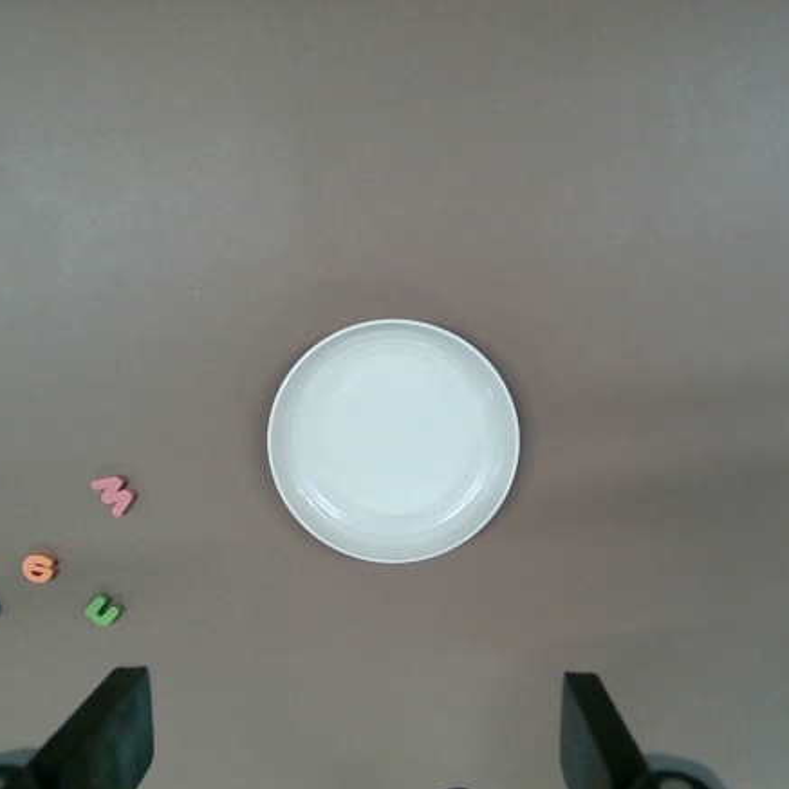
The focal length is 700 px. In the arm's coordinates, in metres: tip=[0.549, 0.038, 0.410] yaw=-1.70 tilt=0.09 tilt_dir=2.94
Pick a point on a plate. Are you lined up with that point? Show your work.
Plate: at (394, 436)
Going straight down, the gripper lands at: (393, 404)
Gap right in the picture ≈ 0.000 m
Gap up in the picture ≈ -0.026 m
Picture right, in the arm's axes = (cos(yaw), sin(yaw)) = (cos(-1.70), sin(-1.70)) = (-0.129, -0.992)
Picture up, in the arm's axes = (-sin(yaw), cos(yaw)) = (0.992, -0.129)
Move = gap right · picture right + gap up · picture up = 0.000 · (-0.129, -0.992) + (-0.026) · (0.992, -0.129) = (-0.026, 0.003) m
Target = tip + move = (0.549, 0.038) + (-0.026, 0.003) = (0.523, 0.041) m
Distance to move = √((-0.026)² + 0.003²) = 0.026 m
Lined up (within 0.02 m)? 0.026 ≥ 0.02, so no
